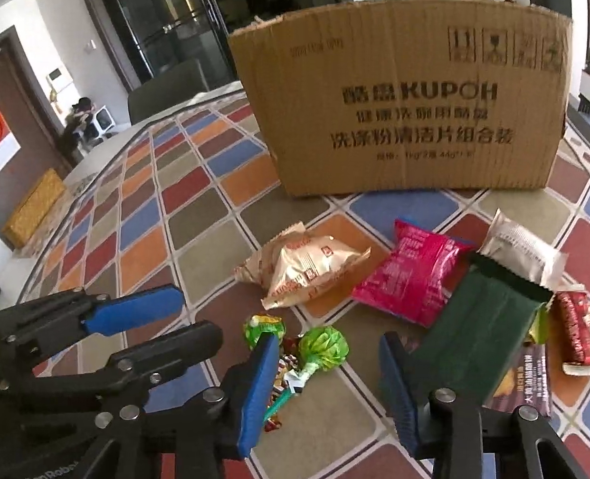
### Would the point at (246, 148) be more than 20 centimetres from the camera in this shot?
yes

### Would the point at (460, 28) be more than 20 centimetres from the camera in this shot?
no

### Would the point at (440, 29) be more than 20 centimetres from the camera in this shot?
no

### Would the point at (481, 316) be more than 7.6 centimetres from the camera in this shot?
yes

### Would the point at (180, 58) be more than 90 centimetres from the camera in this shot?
yes

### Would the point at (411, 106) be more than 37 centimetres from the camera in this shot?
no

